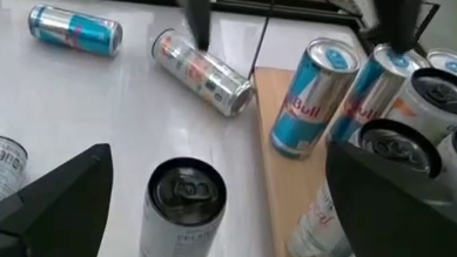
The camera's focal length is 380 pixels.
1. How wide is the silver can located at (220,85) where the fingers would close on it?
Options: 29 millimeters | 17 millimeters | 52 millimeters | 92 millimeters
52 millimeters
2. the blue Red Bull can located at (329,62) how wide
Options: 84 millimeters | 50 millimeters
50 millimeters
